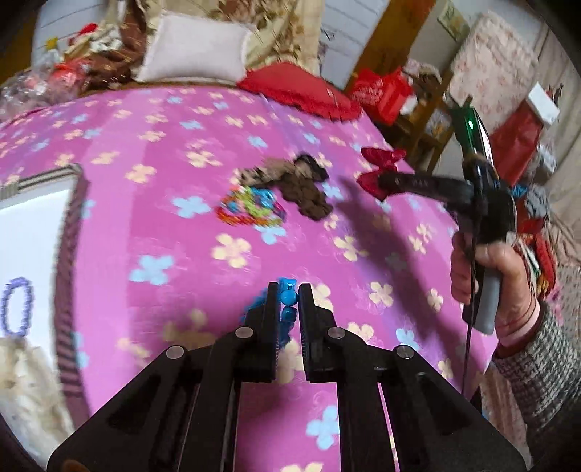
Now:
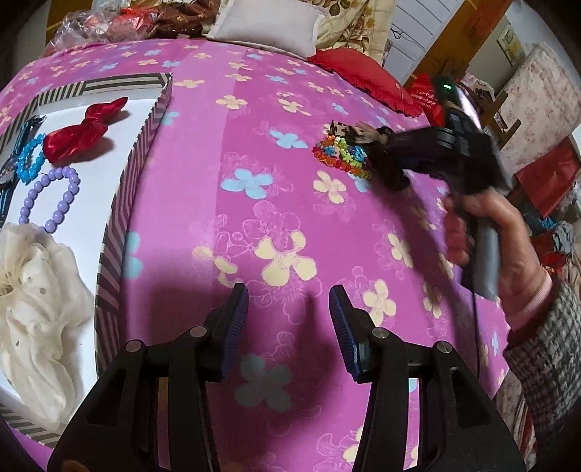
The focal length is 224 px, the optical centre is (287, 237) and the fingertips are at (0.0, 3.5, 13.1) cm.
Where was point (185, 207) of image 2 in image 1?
[105, 304]
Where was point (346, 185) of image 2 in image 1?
[250, 242]
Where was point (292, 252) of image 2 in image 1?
[192, 330]
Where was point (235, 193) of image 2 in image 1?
[141, 283]
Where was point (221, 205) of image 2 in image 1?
[131, 297]
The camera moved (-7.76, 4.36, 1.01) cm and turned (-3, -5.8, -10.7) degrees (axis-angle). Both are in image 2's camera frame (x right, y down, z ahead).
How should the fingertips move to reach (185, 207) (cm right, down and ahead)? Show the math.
In image 1: (105, 304)
Lens distortion: too large to triangulate
Depth by eye ≈ 15.0 cm
Right of the camera ≈ -7.4 cm
Down from the camera ≈ -2.2 cm
From the fingertips = (right, down, depth) - fingertips = (-7.4, -2.2, 15.0) - (0.0, 3.5, 13.1) = (-7.4, -5.7, 1.9) cm
Would the fingertips close on that exact spot? no
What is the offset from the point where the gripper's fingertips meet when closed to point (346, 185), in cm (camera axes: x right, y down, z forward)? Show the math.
In image 1: (250, 242)
Lens distortion: small
With the camera's turn undone = (250, 242) rotated by (3, 5.8, 10.7) degrees = (274, 226)
Parallax in x = 274 - 346 = -72 px
Pixels from centre = 274 - 287 = -13 px
Depth = (focal length * move right - pixels from centre * move ahead) / parallax = (224 * (-7.76) - (-13) * 1.01) / (-72) = (-1738.24 - (-13.13)) / (-72) = -1725.11 / (-72) = 24.0 cm
Right of the camera ≈ 6.6 cm
Down from the camera ≈ -5.8 cm
From the fingertips = (right, down, depth) - fingertips = (6.6, -5.8, 24.0) - (0.0, 3.5, 13.1) = (6.6, -9.3, 10.9) cm
Would the fingertips close on that exact spot? no
